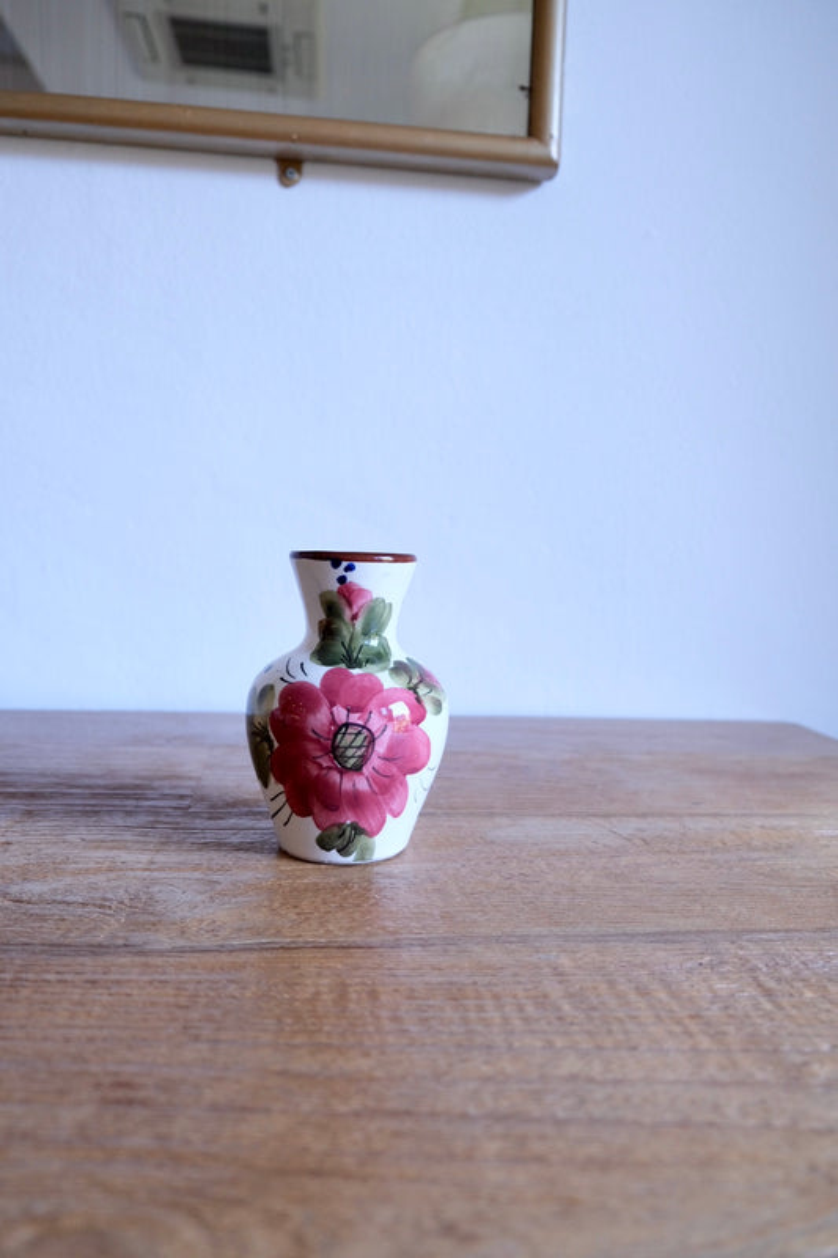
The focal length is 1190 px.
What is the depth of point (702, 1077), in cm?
27.3
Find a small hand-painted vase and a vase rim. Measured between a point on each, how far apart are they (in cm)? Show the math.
Small hand-painted vase: pixel (348, 717), depth ≈ 37.9 cm
Vase rim: pixel (352, 555), depth ≈ 38.3 cm
Gap across the image ≈ 5.2 cm
Depth gap = 38.3 - 37.9 = 0.4 cm
Straight-line distance = sqrt(gap across the image^2 + depth gap^2) = sqrt(5.2^2 + 0.4^2) = 5.2 cm
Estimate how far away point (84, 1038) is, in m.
0.281
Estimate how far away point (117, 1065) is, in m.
0.272
